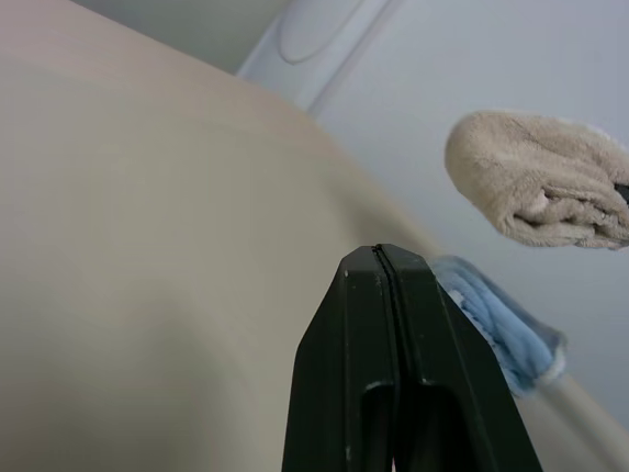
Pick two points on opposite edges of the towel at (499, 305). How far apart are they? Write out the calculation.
Real span ≈ 12.5 cm
Endpoints: (472, 265), (550, 382)
Apparent span = √((550 - 472)² + (382 - 265)²) = 141 px
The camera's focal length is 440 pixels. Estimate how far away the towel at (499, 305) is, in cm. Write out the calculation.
Distance from the camera = focal length × real span / apparent span = 440 × 12.5 / 141 = 39.0 cm
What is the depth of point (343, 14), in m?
0.815
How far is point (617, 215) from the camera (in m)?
0.259
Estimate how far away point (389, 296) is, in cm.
7.1
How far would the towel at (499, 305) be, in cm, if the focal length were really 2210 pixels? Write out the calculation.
Distance from the camera = focal length × real span / apparent span = 2210 × 12.5 / 141 = 195.9 cm
